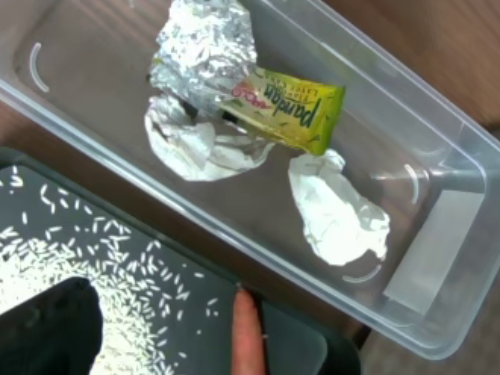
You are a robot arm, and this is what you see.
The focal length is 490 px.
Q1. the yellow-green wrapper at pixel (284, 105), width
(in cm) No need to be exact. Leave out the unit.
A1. 7

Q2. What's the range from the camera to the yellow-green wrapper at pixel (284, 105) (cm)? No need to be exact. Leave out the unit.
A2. 32

